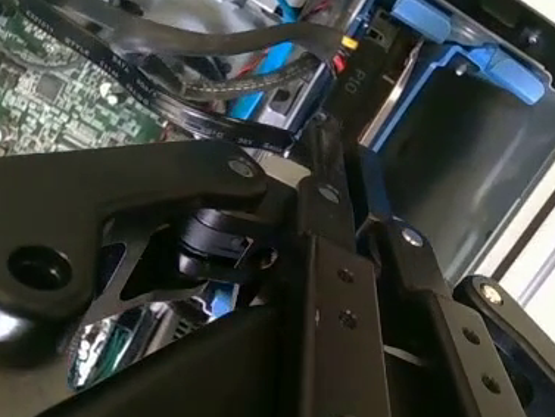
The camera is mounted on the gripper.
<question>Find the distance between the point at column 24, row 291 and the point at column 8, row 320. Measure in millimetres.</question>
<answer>4 mm or so.</answer>
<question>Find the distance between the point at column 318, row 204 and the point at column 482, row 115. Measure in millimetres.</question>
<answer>137 mm or so.</answer>
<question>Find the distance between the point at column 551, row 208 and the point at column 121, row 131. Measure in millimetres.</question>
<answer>223 mm or so.</answer>
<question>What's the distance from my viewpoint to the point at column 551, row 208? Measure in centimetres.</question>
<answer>Around 16.0 cm.</answer>
